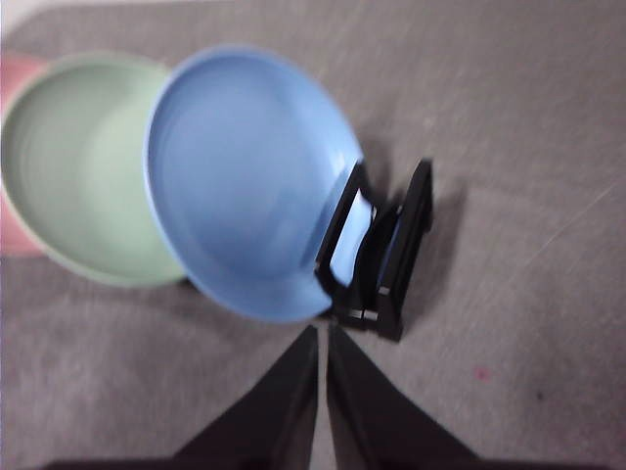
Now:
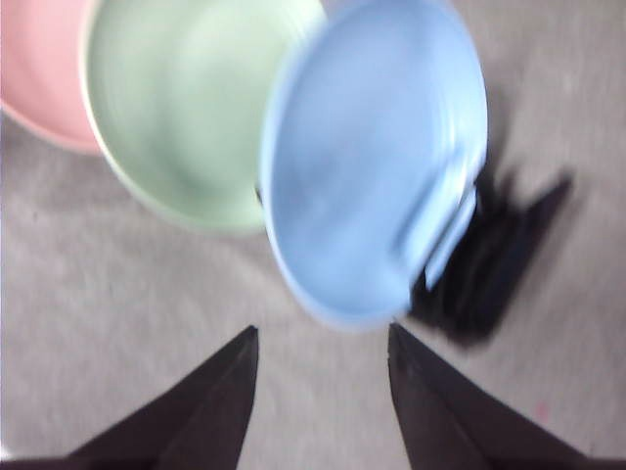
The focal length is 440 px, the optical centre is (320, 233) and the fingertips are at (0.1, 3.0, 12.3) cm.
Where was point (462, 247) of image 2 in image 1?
[365, 247]
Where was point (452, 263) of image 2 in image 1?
[360, 261]
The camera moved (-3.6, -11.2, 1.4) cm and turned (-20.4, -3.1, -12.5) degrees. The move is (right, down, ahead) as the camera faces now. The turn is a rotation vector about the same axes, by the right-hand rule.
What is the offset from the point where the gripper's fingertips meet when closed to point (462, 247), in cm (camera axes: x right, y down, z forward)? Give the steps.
In image 1: (365, 247)
Lens distortion: small
With the camera's turn undone = (365, 247) rotated by (20.4, 3.1, 12.5) degrees = (406, 99)
Shift in y = 99 - 247 = -148 px
Pixels from centre = 99 - 233 = -134 px
Depth = (focal length × move down - pixels from centre × move ahead) / shift = (440 × (-11.2) - (-134) × 1.4) / (-148) = (-4928 - (-187.6)) / (-148) = -4740.4 / (-148) = 32.0 cm
Right of the camera = (x - centre x) × depth / focal length = (462 - 320) × 32.0 / 440 = 10.3 cm
Down from the camera = (y - centre y) × depth / focal length = (247 - 233) × 32.0 / 440 = 1.0 cm
Offset = (right, down, depth) - fingertips = (10.3, 1.0, 32.0) - (0.1, 3.0, 12.3) = (10.2, -2.0, 19.7) cm
Is that point where the fingertips would close? no
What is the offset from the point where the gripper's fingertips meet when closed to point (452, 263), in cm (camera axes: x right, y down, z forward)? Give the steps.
In image 1: (360, 261)
Lens distortion: small
With the camera's turn undone = (360, 261) rotated by (20.4, 3.1, 12.5) degrees = (397, 113)
Shift in y = 113 - 263 = -150 px
Pixels from centre = 113 - 233 = -120 px
Depth = (focal length × move down - pixels from centre × move ahead) / shift = (440 × (-11.2) - (-120) × 1.4) / (-150) = (-4928 - (-168)) / (-150) = -4760 / (-150) = 31.7 cm
Right of the camera = (x - centre x) × depth / focal length = (452 - 320) × 31.7 / 440 = 9.5 cm
Down from the camera = (y - centre y) × depth / focal length = (263 - 233) × 31.7 / 440 = 2.2 cm
Offset = (right, down, depth) - fingertips = (9.5, 2.2, 31.7) - (0.1, 3.0, 12.3) = (9.4, -0.8, 19.4) cm
Is that point where the fingertips would close? no
